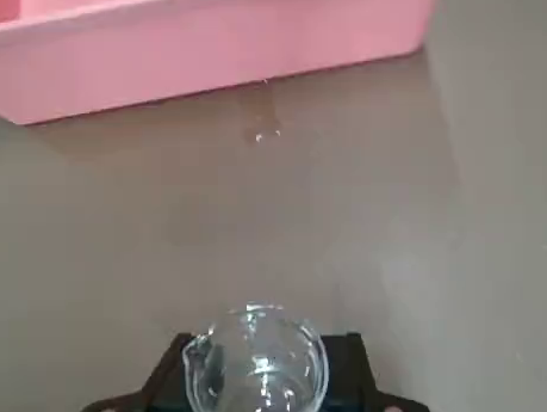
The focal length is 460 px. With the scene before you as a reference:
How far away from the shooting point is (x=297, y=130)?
0.307 meters

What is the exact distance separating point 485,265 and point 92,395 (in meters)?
0.244

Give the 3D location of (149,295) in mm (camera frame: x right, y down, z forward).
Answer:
(-77, 56, 291)

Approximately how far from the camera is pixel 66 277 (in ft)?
1.001

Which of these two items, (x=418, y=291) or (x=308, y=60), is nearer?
(x=418, y=291)

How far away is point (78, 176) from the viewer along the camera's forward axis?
326 mm

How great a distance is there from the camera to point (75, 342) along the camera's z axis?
290mm

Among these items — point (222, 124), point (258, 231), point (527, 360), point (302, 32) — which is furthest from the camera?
point (222, 124)

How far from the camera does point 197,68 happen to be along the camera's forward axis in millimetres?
296

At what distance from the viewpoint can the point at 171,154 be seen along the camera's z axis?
12.54 inches

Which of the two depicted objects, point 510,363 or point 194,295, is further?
point 194,295

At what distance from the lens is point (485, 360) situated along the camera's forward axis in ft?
0.801

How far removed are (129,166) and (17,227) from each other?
3.43 inches

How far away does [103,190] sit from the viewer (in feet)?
1.049

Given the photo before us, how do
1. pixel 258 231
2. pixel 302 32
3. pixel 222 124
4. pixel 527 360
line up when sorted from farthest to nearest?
pixel 222 124 > pixel 258 231 > pixel 302 32 > pixel 527 360

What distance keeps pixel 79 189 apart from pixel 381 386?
0.234 m

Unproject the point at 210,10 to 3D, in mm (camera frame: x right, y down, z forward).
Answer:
(-33, -102, 241)

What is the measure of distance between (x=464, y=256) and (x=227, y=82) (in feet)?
0.622

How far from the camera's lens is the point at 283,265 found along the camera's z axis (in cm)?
28.1

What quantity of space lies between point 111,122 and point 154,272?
11.7cm

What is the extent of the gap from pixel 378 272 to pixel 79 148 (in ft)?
0.735

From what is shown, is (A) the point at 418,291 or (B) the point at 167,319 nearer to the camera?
(A) the point at 418,291

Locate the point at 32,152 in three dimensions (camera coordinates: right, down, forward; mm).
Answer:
(-173, -39, 340)
